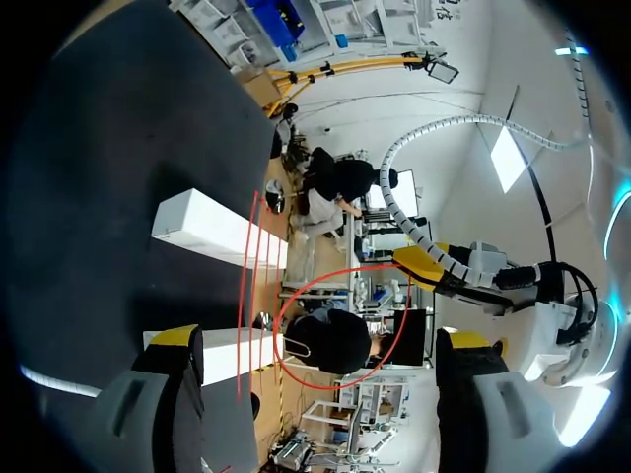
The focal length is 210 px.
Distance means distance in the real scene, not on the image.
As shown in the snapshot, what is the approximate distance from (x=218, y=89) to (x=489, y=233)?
3.33 meters

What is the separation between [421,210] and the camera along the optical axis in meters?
4.96

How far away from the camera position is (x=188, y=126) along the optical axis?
1.039ft

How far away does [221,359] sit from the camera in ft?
0.83

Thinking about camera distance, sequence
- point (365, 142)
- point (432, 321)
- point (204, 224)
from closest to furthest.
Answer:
point (204, 224)
point (365, 142)
point (432, 321)

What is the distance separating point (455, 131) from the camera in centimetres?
230.2

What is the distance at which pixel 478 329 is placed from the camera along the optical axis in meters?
2.42

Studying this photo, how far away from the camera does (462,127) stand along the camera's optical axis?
218.0cm

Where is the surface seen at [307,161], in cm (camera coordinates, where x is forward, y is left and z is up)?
(268.8, 18.6, 108.9)

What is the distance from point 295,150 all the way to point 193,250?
8.112 feet

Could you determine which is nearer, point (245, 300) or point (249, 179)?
point (245, 300)

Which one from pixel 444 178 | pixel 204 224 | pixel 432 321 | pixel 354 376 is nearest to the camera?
pixel 204 224

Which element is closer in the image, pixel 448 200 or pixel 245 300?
pixel 245 300

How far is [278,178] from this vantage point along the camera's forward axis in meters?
2.16

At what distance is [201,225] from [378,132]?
2.99 m

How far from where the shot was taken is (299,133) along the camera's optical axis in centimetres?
269.3

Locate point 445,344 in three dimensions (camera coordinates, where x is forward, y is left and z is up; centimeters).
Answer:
(7.1, -5.4, -4.5)

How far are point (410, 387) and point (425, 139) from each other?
490.8 centimetres

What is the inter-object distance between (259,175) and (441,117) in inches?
111.60

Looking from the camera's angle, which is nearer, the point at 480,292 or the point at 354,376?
the point at 480,292

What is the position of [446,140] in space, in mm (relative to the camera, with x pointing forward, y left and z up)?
(2528, -1948, 1564)

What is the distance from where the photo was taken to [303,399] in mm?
2287

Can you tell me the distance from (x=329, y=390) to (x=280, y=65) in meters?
5.12
